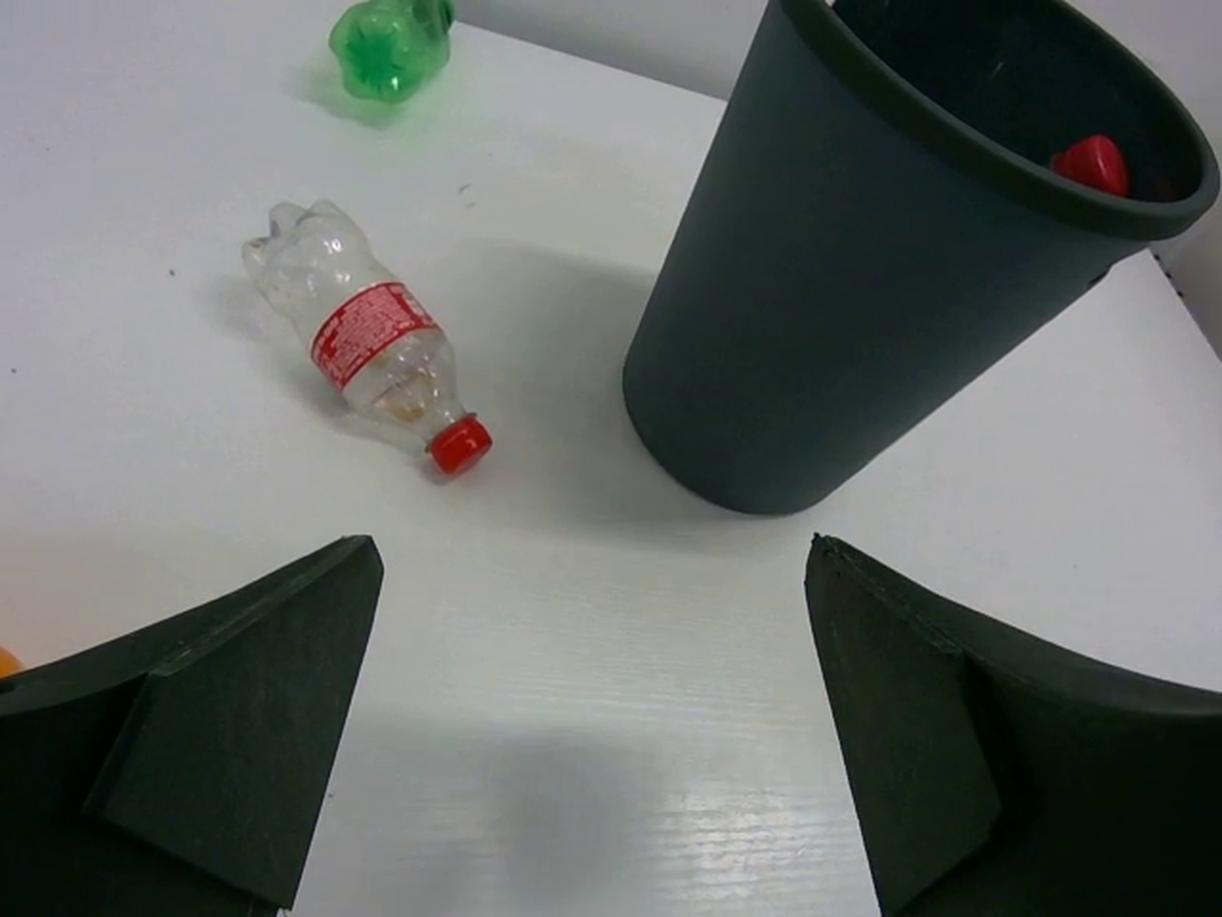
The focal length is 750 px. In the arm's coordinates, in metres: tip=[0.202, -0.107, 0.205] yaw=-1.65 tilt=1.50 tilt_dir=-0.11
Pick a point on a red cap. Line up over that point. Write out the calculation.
Red cap: pixel (464, 440)
Going straight down, the gripper lands at: (438, 780)
Error right in the image ≈ -0.010 m, ignoring height (the point only appears right of the landing spot because of the viewpoint)
Error up in the image ≈ 0.152 m
Image right, in the arm's axes = (cos(yaw), sin(yaw)) = (cos(-1.65), sin(-1.65)) = (-0.079, -0.997)
Image up, in the arm's axes = (-sin(yaw), cos(yaw)) = (0.997, -0.079)
Move = error right · image right + error up · image up = -0.010 · (-0.079, -0.997) + 0.152 · (0.997, -0.079) = (0.152, -0.002) m
Goal = tip + move = (0.202, -0.107) + (0.152, -0.002) = (0.354, -0.109) m
Length of the move = √(0.152² + (-0.002)²) = 0.152 m
Lined up already (within 0.02 m)? 0.152 ≥ 0.02, so no
